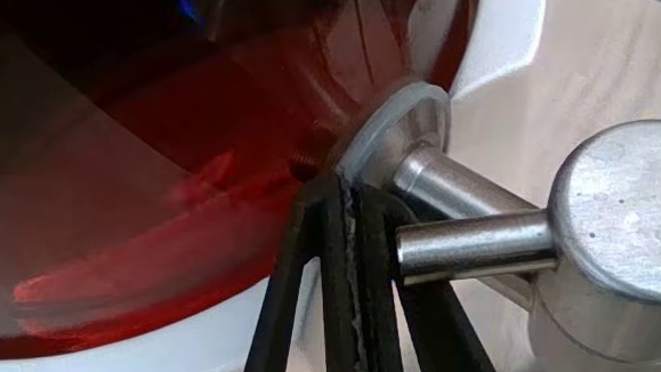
> is point x=380, y=63 nearer to camera compared to the tap at x=644, y=248
(Y/N)
N
> Looking at this photo, what's the depth of point x=555, y=312 (cm)? Roughly is fine. Write numbers in words.
Ten centimetres
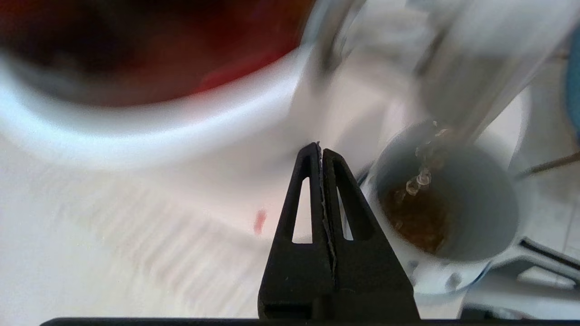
> is point x=186, y=252 nearer to camera compared to point x=553, y=304
(Y/N)
Y
> Looking at this photo, what's the depth of point x=143, y=286 (cm)? Roughly is fine. Write numbers in words.
Thirty-two centimetres
